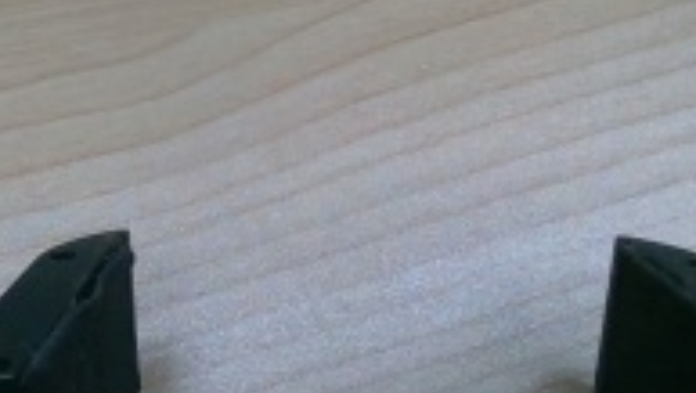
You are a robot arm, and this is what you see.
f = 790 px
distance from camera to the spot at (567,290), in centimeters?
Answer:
About 11.7 cm.
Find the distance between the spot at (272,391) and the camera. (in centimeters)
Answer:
About 10.5 cm.
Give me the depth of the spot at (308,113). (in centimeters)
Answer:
About 13.2 cm.
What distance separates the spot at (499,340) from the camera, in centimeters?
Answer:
About 11.1 cm.
